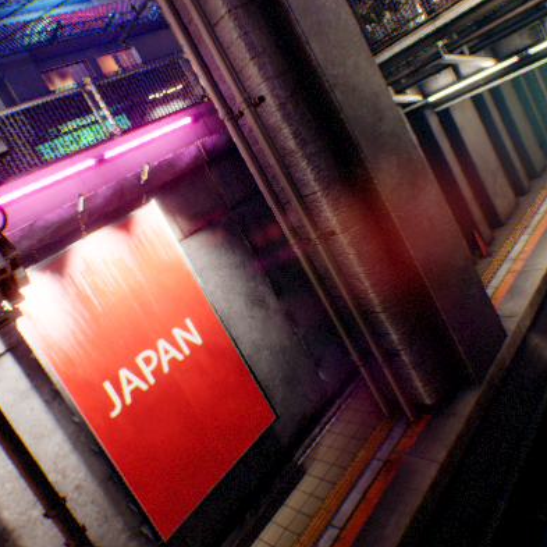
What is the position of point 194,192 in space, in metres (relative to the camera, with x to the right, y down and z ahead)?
(-1.55, -1.57, 8.40)

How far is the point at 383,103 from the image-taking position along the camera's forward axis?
7994mm

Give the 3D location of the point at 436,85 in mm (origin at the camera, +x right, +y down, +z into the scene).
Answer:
(4025, -4712, 11116)

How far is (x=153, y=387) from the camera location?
269 inches

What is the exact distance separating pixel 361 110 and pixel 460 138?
23.9 feet

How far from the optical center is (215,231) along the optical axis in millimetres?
8642

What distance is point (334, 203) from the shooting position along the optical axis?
7527mm

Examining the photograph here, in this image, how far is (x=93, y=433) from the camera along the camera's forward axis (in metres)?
6.23

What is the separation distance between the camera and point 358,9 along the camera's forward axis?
9.20m

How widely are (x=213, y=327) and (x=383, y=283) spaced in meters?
3.04

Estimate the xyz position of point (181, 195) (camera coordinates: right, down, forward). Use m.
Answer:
(-1.75, -1.49, 8.21)

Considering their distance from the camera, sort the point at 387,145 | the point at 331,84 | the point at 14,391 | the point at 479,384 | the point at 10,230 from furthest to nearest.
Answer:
1. the point at 479,384
2. the point at 387,145
3. the point at 331,84
4. the point at 10,230
5. the point at 14,391

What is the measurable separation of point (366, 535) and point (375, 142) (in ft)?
20.0

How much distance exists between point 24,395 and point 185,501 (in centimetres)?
288

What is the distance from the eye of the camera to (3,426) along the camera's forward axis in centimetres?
486

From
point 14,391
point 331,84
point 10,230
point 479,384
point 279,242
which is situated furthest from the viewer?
point 279,242

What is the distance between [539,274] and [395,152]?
17.4 feet

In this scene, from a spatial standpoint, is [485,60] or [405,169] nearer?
[405,169]

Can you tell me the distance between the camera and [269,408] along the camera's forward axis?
814 centimetres

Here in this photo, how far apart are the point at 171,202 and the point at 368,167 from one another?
140 inches

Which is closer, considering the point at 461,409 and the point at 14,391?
the point at 14,391

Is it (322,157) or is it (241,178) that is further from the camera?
(241,178)

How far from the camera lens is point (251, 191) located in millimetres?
9283
